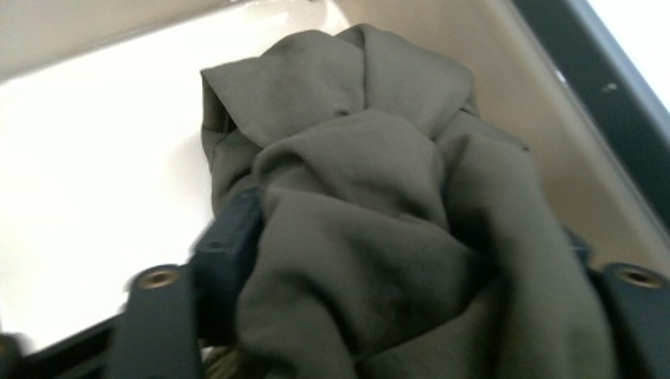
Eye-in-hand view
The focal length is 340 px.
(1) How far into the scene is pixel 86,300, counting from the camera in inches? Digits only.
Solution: 5.2
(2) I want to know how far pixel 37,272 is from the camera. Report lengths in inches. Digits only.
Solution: 5.2
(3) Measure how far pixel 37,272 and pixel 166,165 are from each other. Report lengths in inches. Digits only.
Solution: 2.5
